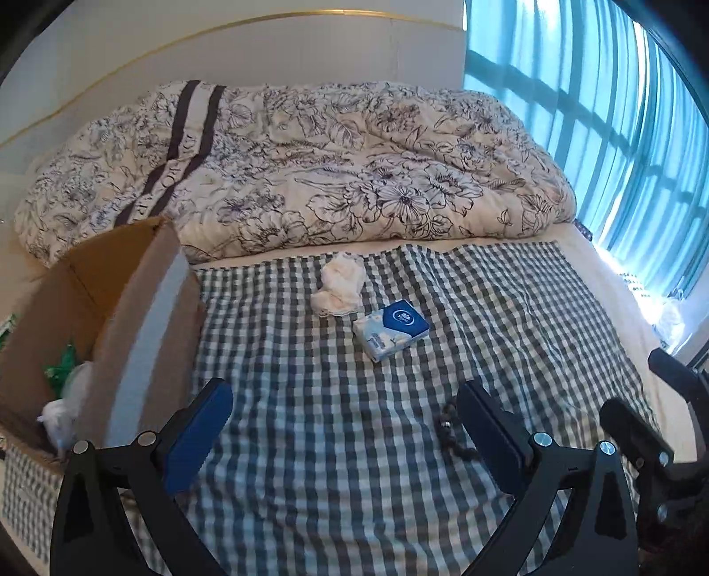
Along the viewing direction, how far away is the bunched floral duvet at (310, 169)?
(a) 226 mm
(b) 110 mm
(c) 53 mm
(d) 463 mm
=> (d)
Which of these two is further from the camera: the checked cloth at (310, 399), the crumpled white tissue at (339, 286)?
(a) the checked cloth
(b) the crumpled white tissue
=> (b)
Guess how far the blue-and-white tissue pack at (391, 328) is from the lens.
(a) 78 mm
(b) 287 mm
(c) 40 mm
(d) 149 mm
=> (b)
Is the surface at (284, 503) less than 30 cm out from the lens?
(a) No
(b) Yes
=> (b)
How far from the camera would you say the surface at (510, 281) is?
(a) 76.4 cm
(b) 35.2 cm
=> (b)
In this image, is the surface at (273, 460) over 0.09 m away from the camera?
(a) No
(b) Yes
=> (b)
